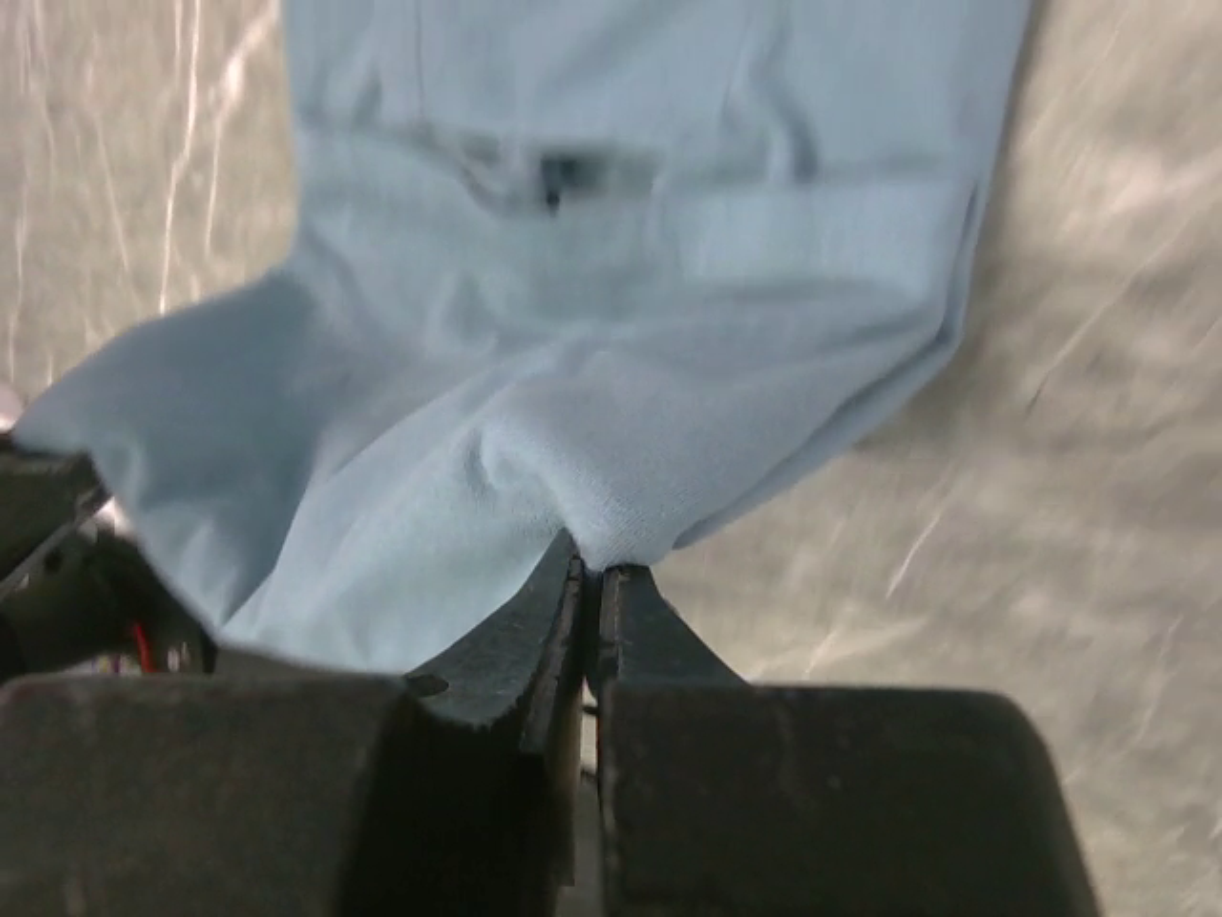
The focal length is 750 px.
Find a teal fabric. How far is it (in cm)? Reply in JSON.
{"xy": [634, 253], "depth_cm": 24.0}
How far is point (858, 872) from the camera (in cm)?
2.9
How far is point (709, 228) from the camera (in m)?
0.23
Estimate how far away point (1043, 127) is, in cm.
18.5
